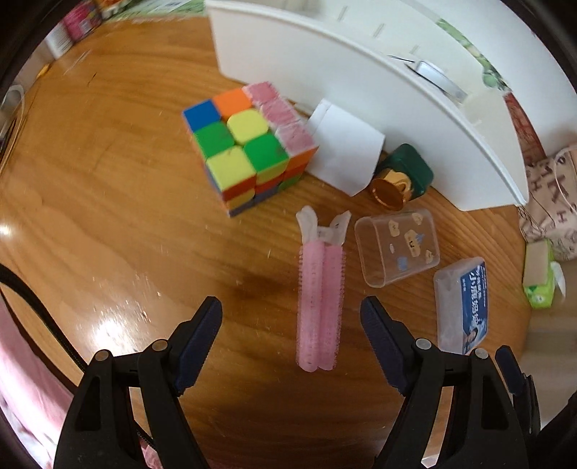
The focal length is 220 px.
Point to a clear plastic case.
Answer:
(396,247)

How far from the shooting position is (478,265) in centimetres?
14.9

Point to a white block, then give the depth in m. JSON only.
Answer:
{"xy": [343, 148], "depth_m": 0.134}

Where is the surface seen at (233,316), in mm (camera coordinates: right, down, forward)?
(-37, 50, 139)

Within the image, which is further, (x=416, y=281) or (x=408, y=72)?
(x=416, y=281)

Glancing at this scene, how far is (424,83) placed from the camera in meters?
0.088

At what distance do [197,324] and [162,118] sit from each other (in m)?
0.165

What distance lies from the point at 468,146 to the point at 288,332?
186 mm

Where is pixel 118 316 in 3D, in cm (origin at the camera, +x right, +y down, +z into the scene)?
(-12.6, 5.5, 12.1)

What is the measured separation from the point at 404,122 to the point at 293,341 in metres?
0.176

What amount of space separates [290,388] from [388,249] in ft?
0.401

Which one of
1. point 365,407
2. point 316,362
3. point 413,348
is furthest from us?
point 365,407

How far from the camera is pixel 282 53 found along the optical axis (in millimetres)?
110

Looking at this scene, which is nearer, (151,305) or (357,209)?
(151,305)

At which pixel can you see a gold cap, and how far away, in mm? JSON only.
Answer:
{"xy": [400, 177], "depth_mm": 139}

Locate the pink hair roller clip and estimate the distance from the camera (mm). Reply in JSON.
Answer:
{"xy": [319, 288], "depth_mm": 131}

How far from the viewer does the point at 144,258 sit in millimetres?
131

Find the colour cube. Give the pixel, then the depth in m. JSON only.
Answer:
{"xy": [249, 148], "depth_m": 0.097}

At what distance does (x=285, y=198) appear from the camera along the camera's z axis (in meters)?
0.155

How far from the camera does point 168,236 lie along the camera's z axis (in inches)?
5.35

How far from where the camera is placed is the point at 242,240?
0.478 ft

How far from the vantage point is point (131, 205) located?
13.2 cm
